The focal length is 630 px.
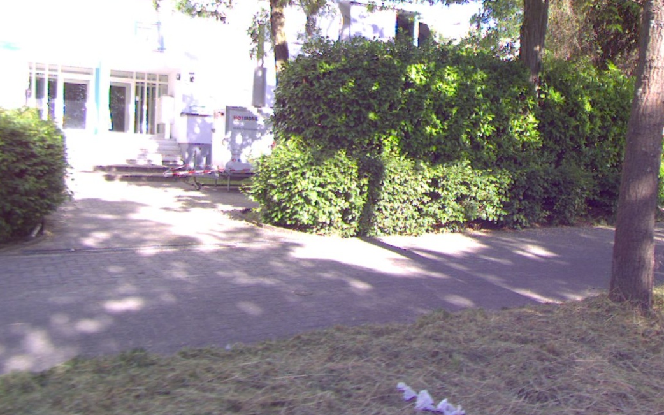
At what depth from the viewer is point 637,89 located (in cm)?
481

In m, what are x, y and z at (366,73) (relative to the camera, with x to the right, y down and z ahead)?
(0.57, -2.10, 10.13)

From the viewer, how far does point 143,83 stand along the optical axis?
24016 millimetres

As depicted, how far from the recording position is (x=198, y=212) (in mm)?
10784

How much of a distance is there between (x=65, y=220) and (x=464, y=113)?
254 inches

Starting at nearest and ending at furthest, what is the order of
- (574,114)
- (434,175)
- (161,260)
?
(161,260) → (434,175) → (574,114)

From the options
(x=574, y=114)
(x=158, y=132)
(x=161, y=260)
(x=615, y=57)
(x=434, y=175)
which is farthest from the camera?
(x=158, y=132)

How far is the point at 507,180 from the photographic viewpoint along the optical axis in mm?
10751

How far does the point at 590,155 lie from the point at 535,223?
89.5 inches

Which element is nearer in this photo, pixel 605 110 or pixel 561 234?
pixel 561 234

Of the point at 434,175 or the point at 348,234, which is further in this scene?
the point at 434,175

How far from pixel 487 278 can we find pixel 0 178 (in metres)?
5.44

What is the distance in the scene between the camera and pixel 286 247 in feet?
26.4

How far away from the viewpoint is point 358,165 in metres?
9.16

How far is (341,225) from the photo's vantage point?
932 centimetres

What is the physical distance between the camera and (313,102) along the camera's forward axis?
33.5 feet

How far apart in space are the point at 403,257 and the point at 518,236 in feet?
9.16

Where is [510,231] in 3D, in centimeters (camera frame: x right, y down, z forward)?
(292, 37, 1011)

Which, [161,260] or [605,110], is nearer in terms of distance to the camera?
[161,260]

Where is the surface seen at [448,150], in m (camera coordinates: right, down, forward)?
(1.97, -0.93, 10.49)

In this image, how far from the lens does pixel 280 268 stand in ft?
22.6

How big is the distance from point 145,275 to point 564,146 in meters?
8.83

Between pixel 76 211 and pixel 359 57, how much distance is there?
5.13 m
